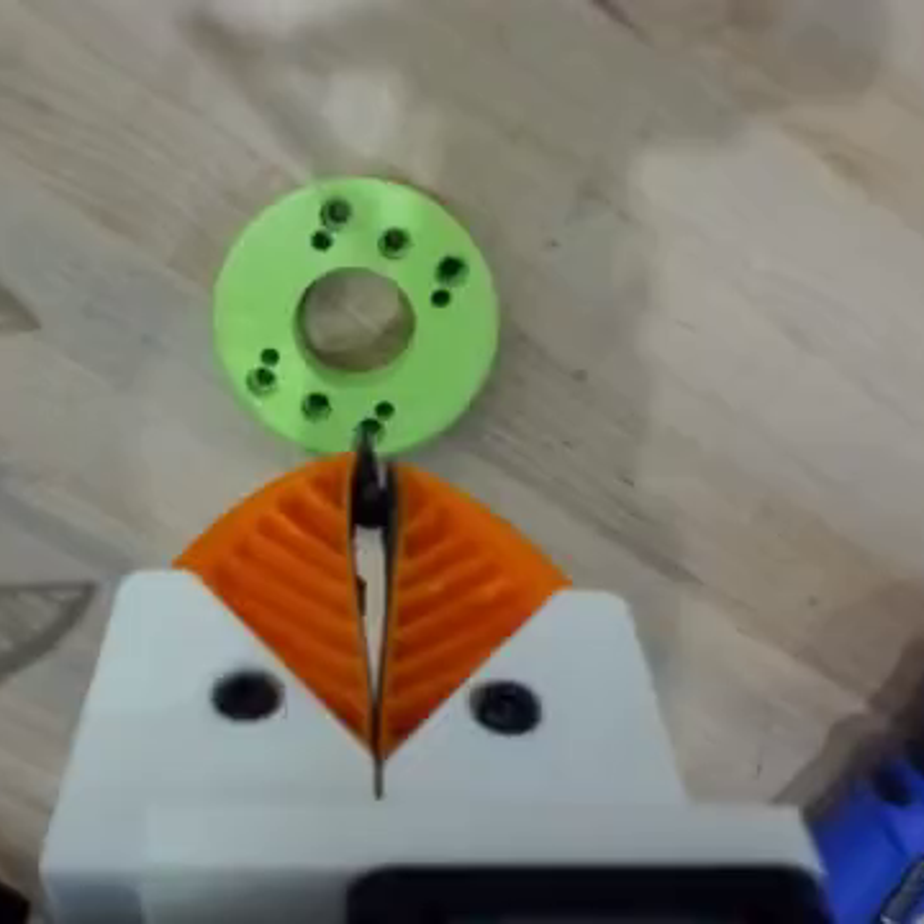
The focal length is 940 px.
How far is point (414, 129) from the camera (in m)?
0.288
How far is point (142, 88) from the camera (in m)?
0.286
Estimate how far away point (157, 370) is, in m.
0.320
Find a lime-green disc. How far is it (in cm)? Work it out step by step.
Position in the image: (355, 222)
Edge pixels: (214, 314), (496, 314)
Size in the image = 496 - 214 = 282 px
Physical size ≈ 8.8 cm
Distance = focal length * physical size / size in the image = 940 * 8.8 / 282 = 29.3 cm
